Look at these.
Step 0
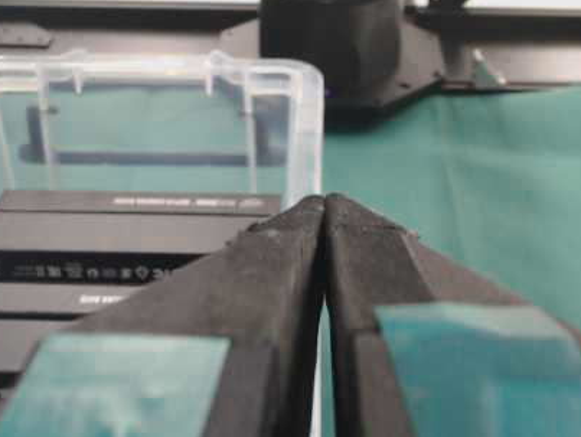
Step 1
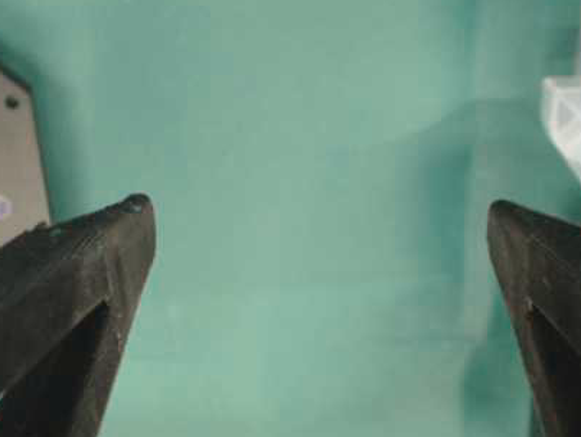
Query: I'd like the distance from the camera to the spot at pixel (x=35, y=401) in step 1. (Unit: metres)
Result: It's roughly 0.138 m from the lens.
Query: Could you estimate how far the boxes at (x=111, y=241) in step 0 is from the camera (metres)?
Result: Its depth is about 0.446 m.
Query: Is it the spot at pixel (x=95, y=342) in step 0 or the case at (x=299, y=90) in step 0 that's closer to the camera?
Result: The spot at pixel (x=95, y=342) in step 0 is nearer.
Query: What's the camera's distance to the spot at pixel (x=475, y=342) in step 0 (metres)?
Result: The depth is 0.095 m.
